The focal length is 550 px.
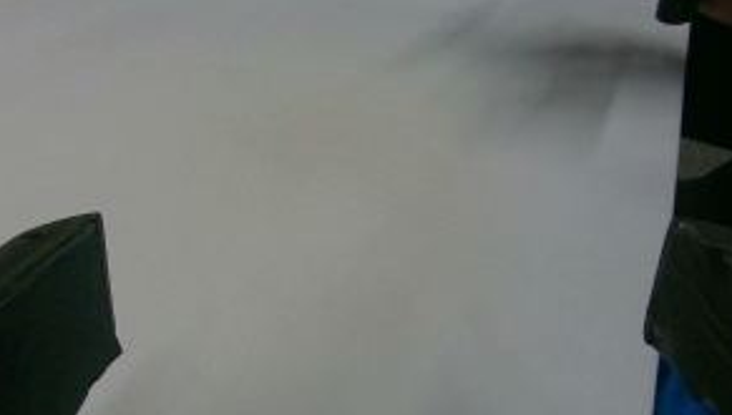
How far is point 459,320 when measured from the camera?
20.9 cm

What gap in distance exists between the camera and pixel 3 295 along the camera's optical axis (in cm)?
6.4

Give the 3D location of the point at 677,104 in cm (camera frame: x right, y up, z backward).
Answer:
(19.6, 6.5, -35.9)

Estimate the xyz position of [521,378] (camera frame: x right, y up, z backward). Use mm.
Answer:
(54, -59, -192)

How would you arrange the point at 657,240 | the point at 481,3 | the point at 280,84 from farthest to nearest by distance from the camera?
the point at 481,3
the point at 280,84
the point at 657,240

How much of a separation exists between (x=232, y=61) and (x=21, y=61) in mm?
132

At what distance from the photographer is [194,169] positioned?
262 millimetres

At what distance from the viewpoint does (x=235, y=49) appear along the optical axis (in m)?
0.36

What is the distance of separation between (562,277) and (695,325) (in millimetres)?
153

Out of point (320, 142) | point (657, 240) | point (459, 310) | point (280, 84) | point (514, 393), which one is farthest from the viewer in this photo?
point (280, 84)

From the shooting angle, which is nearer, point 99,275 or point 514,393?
point 99,275

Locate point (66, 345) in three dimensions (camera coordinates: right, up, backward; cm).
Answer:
(-4.3, -2.0, -7.6)

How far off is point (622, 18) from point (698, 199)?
227 mm

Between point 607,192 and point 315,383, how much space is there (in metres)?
0.18

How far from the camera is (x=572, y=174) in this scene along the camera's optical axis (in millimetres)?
289

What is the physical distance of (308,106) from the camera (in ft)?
1.04

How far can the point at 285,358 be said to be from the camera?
18.7 cm

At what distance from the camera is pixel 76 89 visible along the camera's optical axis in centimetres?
30.8

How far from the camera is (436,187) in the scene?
0.27m

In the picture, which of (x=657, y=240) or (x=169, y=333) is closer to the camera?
(x=169, y=333)

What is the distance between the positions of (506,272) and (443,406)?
0.07 meters

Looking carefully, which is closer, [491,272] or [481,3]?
[491,272]

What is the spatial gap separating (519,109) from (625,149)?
62 mm
